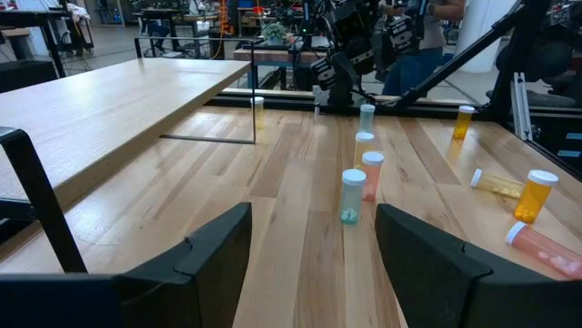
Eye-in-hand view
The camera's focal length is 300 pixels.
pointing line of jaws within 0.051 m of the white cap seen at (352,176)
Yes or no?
no

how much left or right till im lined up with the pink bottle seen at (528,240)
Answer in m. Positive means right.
0.242

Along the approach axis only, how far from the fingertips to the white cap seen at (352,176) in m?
0.211

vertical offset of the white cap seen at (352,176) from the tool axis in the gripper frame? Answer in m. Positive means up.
-0.068

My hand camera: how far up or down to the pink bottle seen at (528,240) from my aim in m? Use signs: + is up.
-0.126

